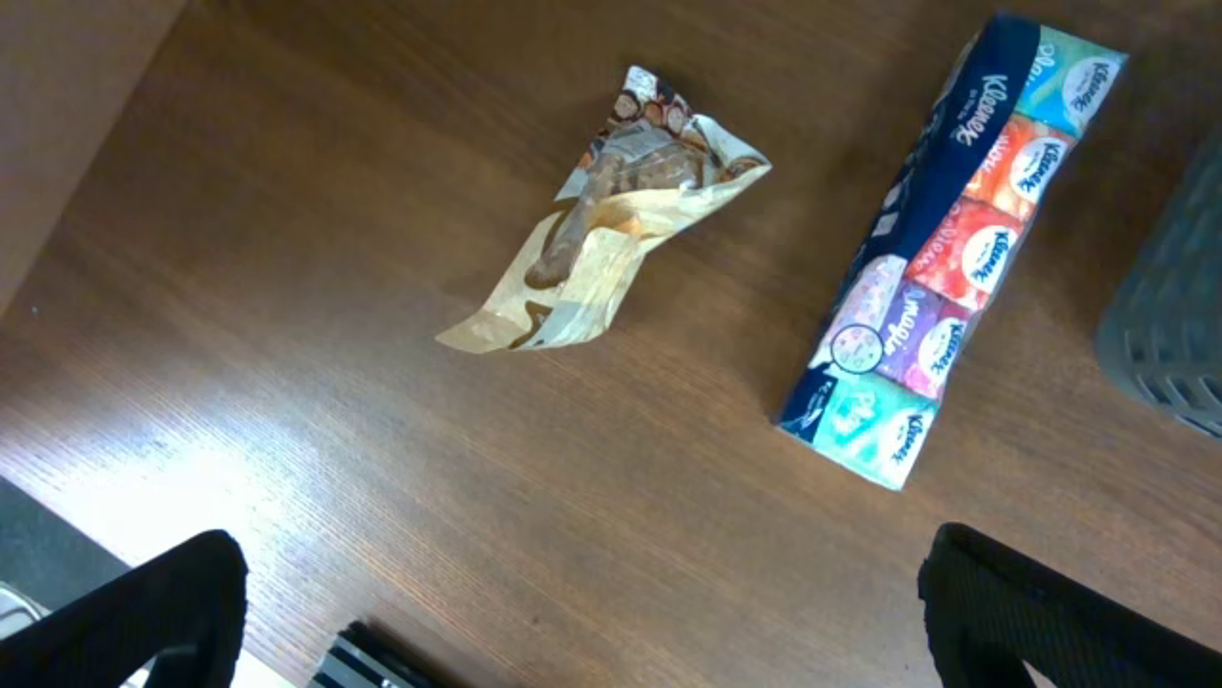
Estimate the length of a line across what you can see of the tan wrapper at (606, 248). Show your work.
Actual span ≈ 16.6 cm
Opposite edges: (536, 346), (702, 115)
Span in the image = √((702 − 536)² + (346 − 115)²) = 284 px
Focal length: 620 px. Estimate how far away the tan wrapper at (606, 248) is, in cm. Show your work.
Depth = focal length × actual span ÷ span in the image = 620 × 16.6 ÷ 284 = 36.2 cm
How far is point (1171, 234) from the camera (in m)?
0.348
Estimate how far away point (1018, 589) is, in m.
0.071
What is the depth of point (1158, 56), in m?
0.384
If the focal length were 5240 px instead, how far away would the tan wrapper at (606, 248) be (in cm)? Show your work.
Depth = focal length × actual span ÷ span in the image = 5240 × 16.6 ÷ 284 = 306.3 cm
